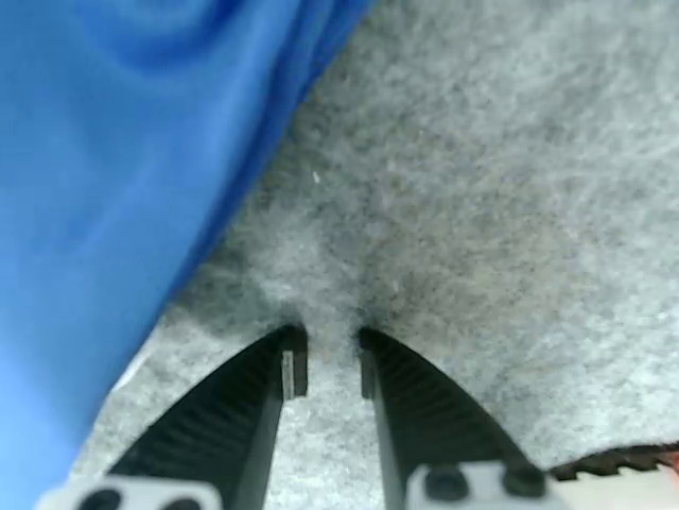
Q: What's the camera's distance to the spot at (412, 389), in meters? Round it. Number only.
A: 0.10
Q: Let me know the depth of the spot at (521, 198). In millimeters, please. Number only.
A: 121
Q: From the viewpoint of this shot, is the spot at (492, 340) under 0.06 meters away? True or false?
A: False.
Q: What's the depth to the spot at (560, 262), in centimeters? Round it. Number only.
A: 13
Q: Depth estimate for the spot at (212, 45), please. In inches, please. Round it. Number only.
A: 4
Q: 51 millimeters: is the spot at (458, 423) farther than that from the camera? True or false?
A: True.
